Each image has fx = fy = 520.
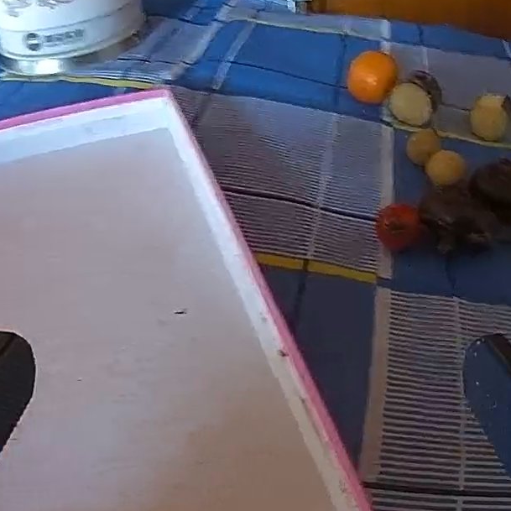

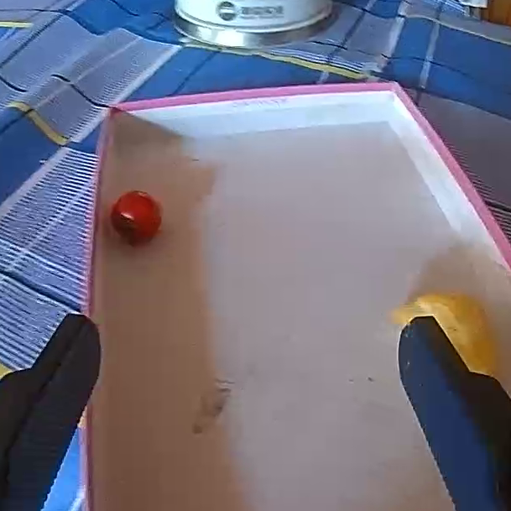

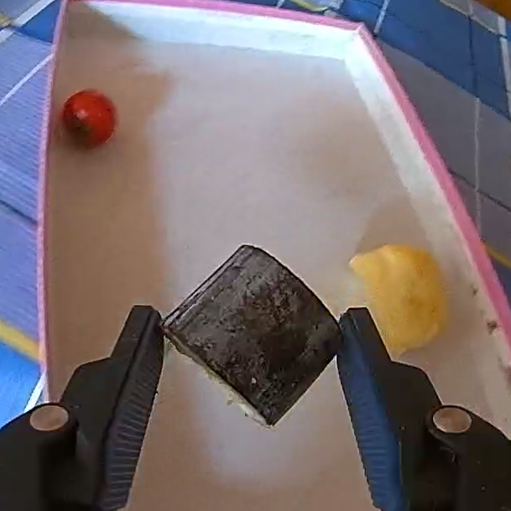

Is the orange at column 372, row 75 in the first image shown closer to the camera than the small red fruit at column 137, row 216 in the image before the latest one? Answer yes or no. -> No
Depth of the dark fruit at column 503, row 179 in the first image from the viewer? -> 29.4 cm
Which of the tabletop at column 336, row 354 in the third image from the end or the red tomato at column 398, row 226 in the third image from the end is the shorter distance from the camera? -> The tabletop
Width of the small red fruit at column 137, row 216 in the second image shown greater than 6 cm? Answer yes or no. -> No
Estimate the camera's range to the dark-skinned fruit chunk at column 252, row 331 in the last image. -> 10.9 cm
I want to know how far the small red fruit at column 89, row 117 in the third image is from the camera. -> 21.9 cm
